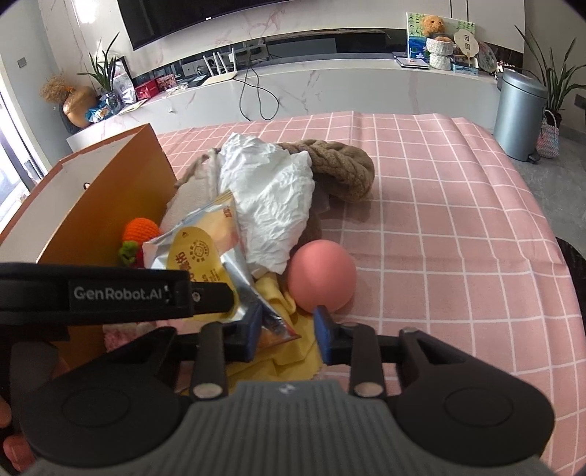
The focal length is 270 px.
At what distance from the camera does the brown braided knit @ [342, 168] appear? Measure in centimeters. 23.2 centimeters.
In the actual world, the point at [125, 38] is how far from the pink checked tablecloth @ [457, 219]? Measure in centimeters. 218.3 centimeters.
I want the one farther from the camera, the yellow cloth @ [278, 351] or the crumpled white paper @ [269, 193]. The crumpled white paper.
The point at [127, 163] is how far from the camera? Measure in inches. 9.8 inches.
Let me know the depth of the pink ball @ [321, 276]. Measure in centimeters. 18.2 centimeters.
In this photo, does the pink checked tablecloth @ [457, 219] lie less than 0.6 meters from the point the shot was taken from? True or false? True.
